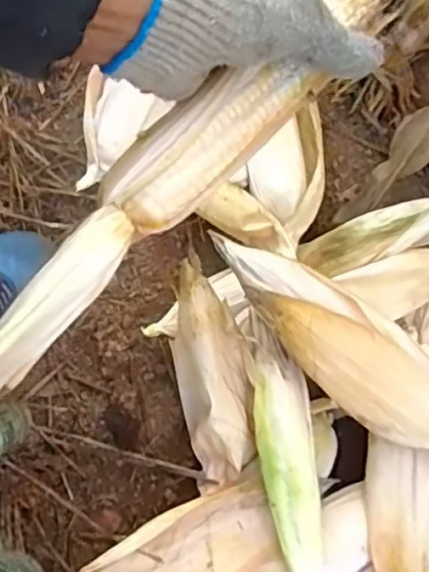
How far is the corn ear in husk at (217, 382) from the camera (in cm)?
58.1
